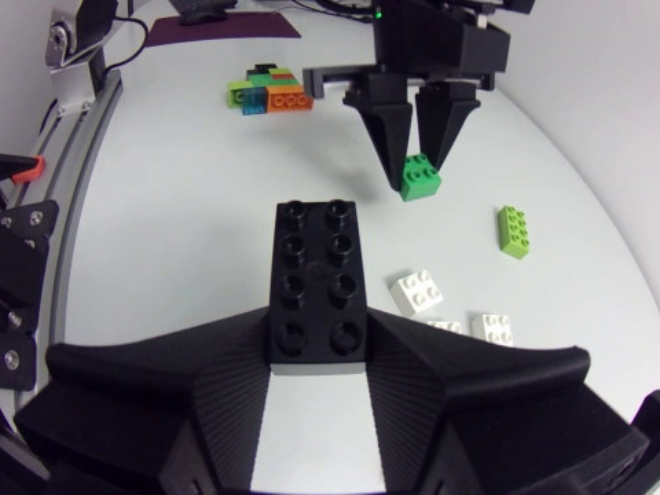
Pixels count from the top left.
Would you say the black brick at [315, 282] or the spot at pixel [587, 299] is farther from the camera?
the spot at pixel [587, 299]
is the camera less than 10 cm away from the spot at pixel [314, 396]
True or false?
false
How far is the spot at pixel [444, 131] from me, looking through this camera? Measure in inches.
approximately 8.5 in
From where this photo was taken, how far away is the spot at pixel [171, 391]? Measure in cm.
approximately 3.5 cm
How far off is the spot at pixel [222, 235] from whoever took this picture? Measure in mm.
approximately 258 mm
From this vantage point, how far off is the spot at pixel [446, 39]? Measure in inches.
approximately 5.2 in
